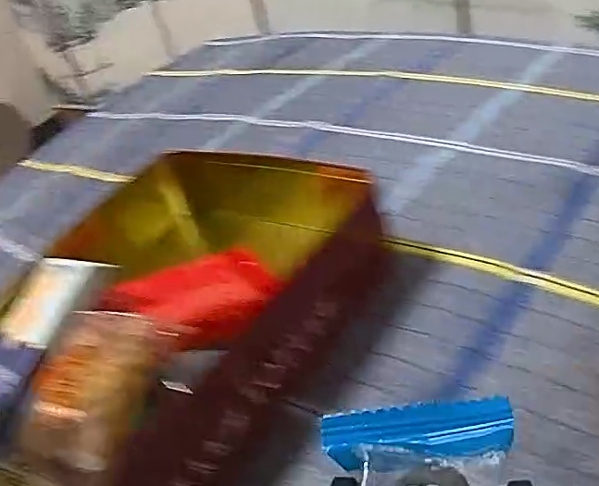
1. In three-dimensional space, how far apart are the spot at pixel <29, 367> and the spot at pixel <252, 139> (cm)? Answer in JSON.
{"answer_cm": 29.0}
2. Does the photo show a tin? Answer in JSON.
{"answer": true}
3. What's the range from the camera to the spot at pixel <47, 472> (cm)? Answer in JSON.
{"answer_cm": 18.7}
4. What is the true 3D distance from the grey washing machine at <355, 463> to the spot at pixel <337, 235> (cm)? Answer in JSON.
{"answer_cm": null}
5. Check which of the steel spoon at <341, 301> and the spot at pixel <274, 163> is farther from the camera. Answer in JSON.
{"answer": null}
